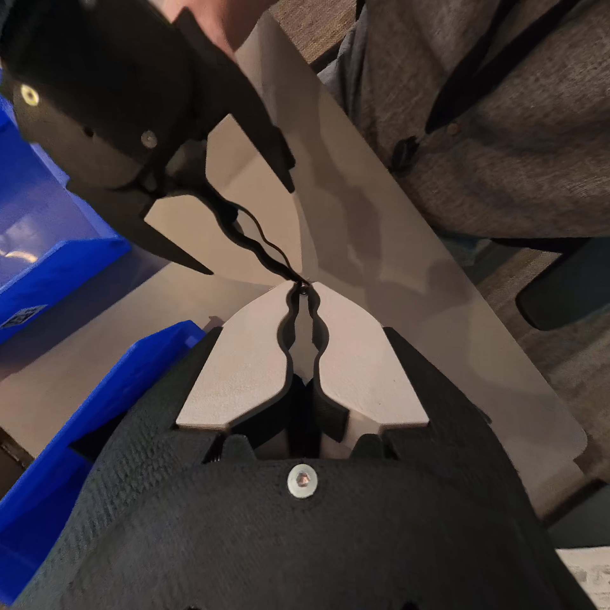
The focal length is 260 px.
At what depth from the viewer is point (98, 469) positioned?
5.5cm

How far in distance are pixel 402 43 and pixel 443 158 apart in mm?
107

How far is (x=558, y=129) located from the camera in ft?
0.580

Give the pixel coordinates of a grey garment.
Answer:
(495, 132)

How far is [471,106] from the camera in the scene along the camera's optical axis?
20.8 centimetres

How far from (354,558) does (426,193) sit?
34.5 centimetres

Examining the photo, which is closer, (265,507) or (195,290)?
(265,507)

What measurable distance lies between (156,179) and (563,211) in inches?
11.75

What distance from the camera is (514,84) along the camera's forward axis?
178 millimetres

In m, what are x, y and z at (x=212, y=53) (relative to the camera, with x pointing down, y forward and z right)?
(-0.097, 0.098, -0.035)

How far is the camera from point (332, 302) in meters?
0.109

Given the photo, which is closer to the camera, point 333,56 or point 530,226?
point 530,226

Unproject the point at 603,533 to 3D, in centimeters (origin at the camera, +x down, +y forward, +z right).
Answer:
(33.8, 37.9, 44.1)

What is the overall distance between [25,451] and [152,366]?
0.776ft

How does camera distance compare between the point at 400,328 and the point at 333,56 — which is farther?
the point at 333,56

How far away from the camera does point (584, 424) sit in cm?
112.7

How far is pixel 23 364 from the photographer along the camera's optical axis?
319 mm

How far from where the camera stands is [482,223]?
0.953 ft
